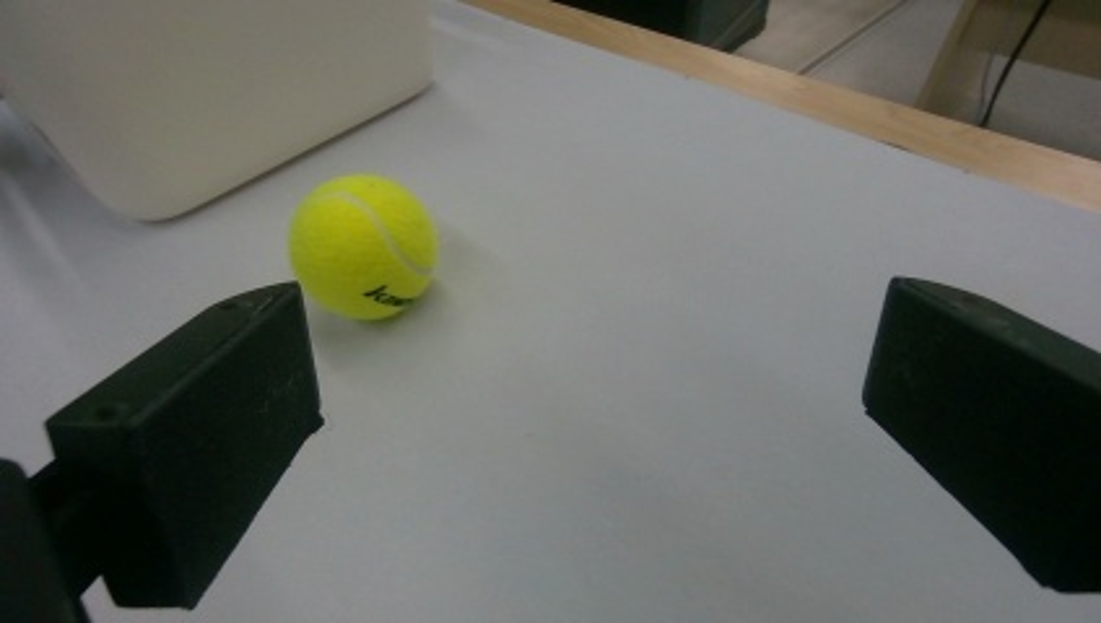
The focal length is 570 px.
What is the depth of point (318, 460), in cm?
22.7
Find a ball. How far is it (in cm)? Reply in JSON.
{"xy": [362, 247], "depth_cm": 23.5}
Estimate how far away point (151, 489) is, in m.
0.06
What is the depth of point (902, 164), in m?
0.34
